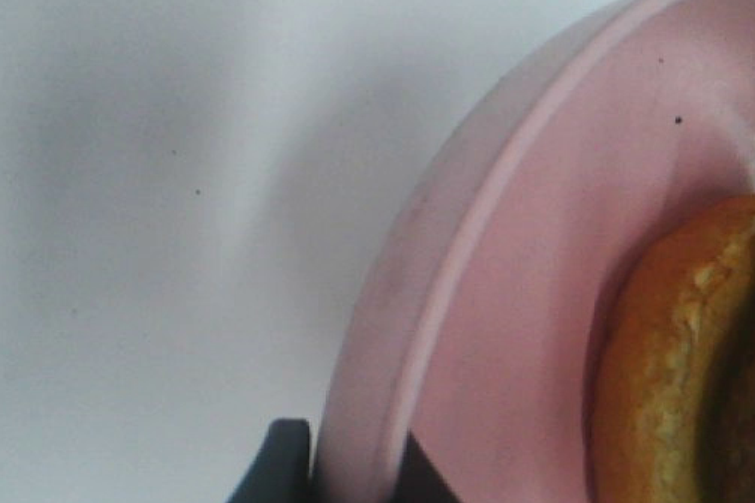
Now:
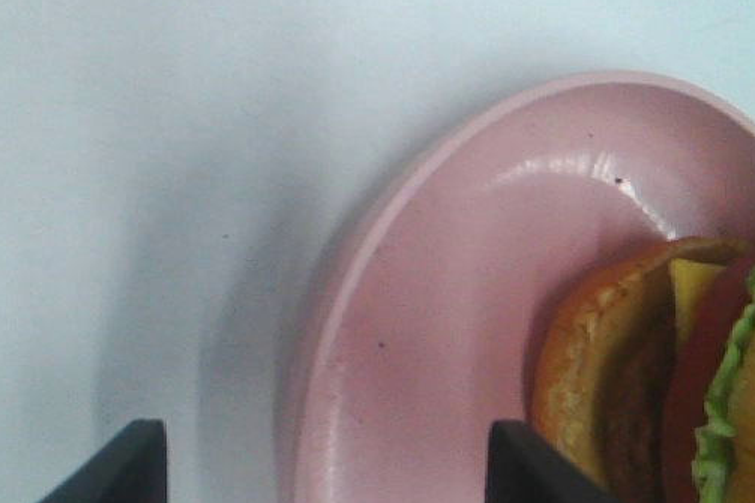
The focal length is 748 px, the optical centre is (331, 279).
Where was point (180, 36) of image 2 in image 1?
out of view
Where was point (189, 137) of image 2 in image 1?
out of view
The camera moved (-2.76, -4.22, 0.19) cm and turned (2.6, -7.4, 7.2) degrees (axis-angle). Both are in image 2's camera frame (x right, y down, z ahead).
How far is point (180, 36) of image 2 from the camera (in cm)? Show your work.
Same point in image 1: out of view, so can't triangulate
Depth: about 16.9 cm
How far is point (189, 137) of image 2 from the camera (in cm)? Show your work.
Same point in image 1: out of view, so can't triangulate
Depth: about 17.2 cm
